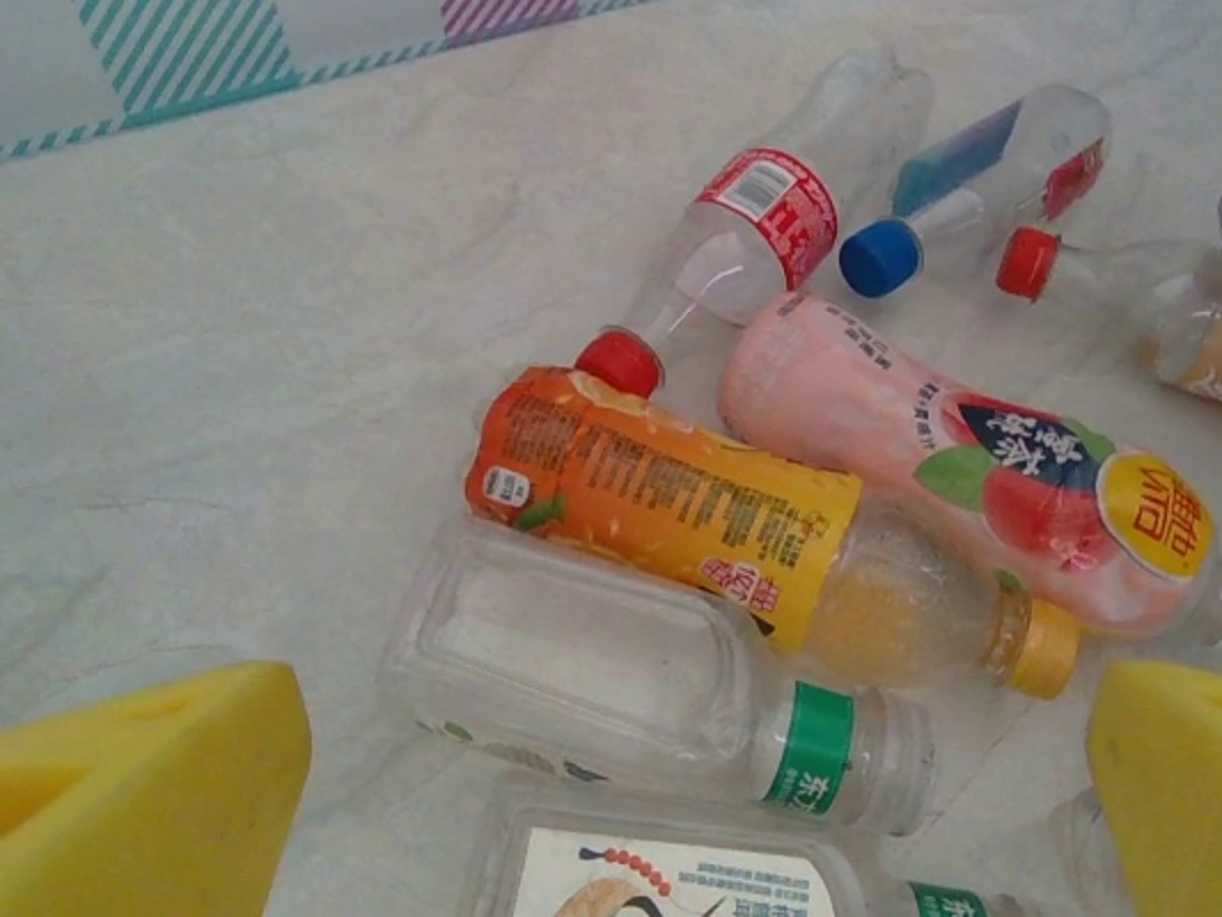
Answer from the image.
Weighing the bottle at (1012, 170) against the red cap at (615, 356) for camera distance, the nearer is the red cap.
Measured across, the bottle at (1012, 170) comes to 5.5 cm.
